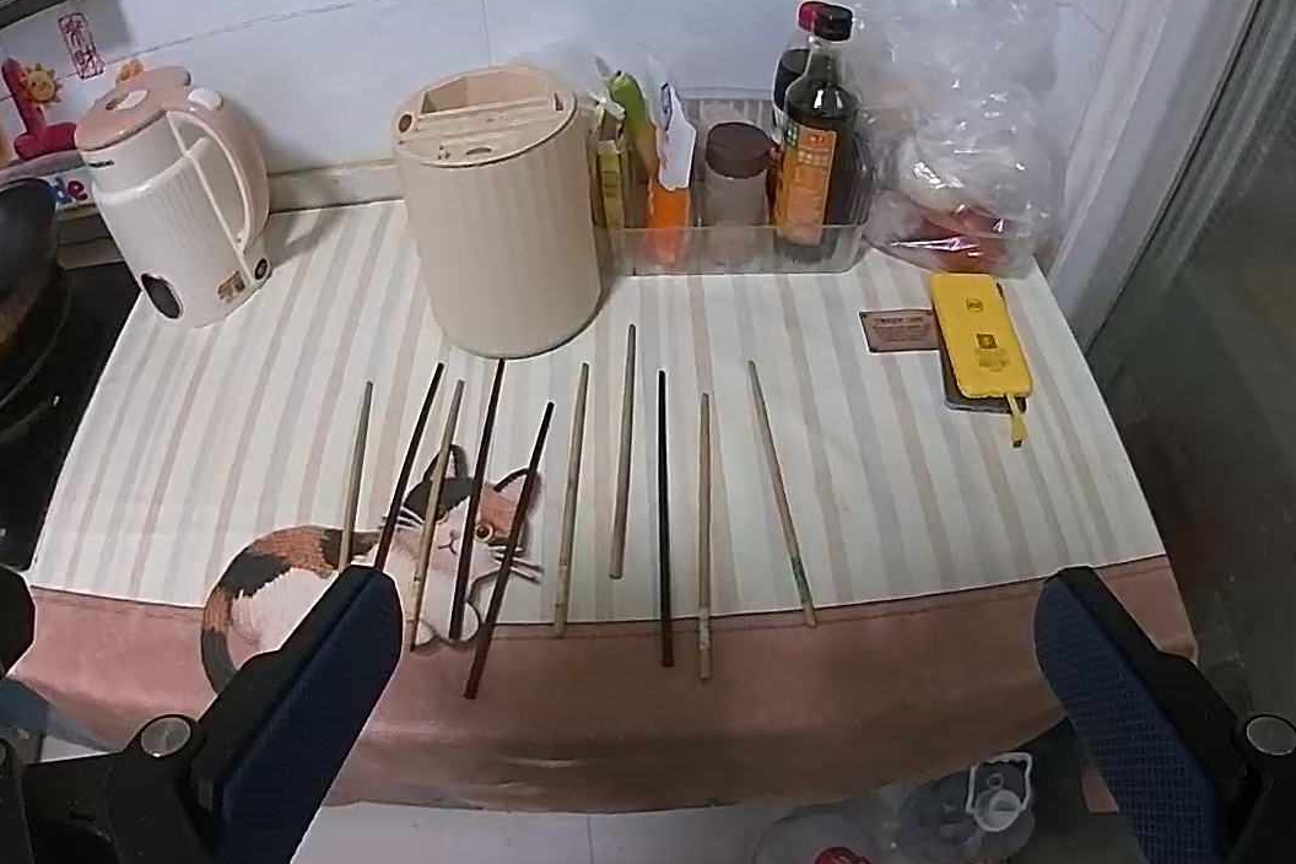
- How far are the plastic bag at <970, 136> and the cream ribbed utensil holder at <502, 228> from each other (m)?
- 0.37 metres.
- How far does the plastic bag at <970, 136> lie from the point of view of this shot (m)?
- 0.58 metres.
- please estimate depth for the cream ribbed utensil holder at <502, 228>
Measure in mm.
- 495 millimetres.
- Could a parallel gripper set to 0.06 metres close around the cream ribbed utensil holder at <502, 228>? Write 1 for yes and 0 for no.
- 0
